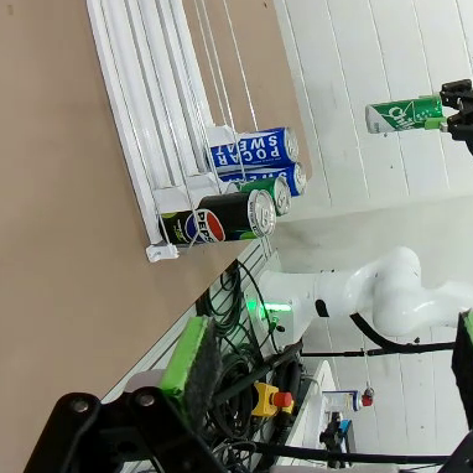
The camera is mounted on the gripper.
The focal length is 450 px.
how long the black can located at (234, 216) is?
A) 136 millimeters
B) 277 millimeters
Answer:
A
Is the black can located at (234, 216)'s width under 20 millimeters?
A) No
B) Yes
Answer:
A
How far is it from the green can located at (421, 113) over to the black can located at (234, 216)?
A) 394 millimeters
B) 240 millimeters
Answer:
A
